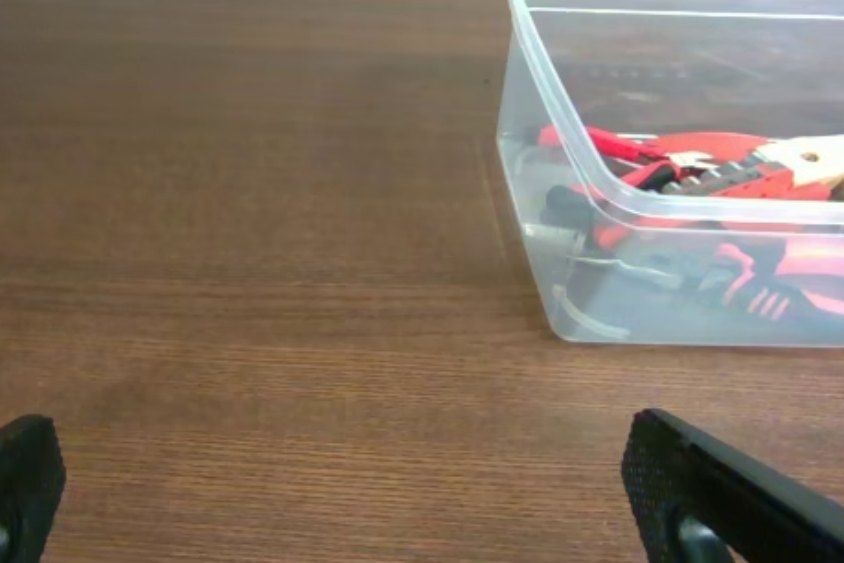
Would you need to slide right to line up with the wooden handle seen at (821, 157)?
yes
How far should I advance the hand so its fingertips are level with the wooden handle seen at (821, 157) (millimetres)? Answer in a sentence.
In the pointing direction, the distance still to close between the jaws and the wooden handle seen at (821, 157) is 264 millimetres.
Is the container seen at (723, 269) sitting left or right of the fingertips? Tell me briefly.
The container seen at (723, 269) lies to the gripper's right.
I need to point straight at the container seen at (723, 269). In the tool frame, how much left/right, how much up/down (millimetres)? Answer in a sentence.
It's 145 millimetres right and 40 millimetres down in the gripper's frame.
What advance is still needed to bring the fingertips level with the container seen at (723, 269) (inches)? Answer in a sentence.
Projected onto the approach axis, the distance from the fingertips to the container seen at (723, 269) comes to 5.0 inches.
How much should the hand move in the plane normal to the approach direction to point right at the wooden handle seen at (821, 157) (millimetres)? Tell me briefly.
Move 281 millimetres right and 41 millimetres down.
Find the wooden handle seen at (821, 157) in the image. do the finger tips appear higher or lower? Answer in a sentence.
The finger tips are lower in the image.
